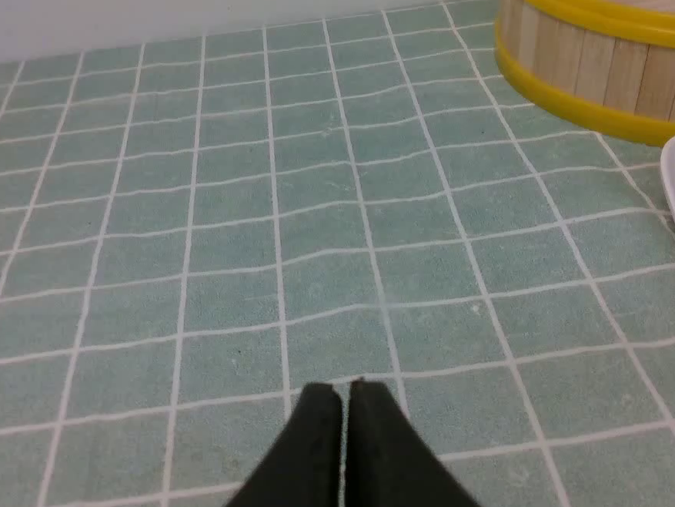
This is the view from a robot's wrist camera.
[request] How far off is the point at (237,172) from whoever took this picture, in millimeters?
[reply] 414 mm
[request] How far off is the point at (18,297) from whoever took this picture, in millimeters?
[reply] 348 mm
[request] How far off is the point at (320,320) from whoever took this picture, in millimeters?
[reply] 318 mm
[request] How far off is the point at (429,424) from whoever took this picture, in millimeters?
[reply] 272 mm
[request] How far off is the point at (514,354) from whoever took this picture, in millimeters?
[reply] 293 mm
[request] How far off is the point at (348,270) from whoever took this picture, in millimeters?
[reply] 341 mm
